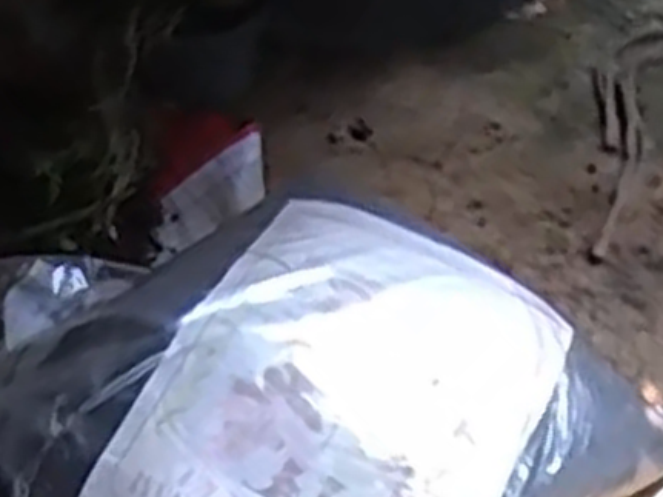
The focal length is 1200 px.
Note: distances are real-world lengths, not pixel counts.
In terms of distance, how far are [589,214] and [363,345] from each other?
11.31 inches

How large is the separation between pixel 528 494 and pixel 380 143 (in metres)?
0.365

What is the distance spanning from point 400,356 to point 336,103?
1.131ft

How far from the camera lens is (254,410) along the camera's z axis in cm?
69.1

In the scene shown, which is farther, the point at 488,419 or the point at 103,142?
the point at 103,142

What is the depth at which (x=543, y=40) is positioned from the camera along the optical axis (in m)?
1.090

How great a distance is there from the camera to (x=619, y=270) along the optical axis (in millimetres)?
908

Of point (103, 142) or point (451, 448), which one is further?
point (103, 142)

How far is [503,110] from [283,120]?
0.597 ft

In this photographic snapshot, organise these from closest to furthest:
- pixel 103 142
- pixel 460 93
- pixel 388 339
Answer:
pixel 388 339 < pixel 103 142 < pixel 460 93

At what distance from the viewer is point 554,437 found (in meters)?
0.735

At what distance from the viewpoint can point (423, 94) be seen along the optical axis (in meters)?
1.037

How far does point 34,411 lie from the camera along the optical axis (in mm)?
682

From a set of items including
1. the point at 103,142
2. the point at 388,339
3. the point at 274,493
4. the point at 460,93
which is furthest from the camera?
the point at 460,93

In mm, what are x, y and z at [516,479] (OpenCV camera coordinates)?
(107, 135, 710)

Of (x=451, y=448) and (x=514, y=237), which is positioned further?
(x=514, y=237)

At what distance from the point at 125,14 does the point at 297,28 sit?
14.6 cm

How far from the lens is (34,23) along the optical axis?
0.950m

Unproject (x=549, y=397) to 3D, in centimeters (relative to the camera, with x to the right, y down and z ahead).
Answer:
(13.2, 9.1, 74.9)

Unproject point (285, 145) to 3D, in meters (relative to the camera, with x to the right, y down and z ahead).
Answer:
(-0.038, -0.081, 0.972)

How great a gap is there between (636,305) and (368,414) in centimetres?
27.0

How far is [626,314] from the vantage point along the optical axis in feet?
2.890

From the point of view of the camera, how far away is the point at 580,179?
0.977 metres
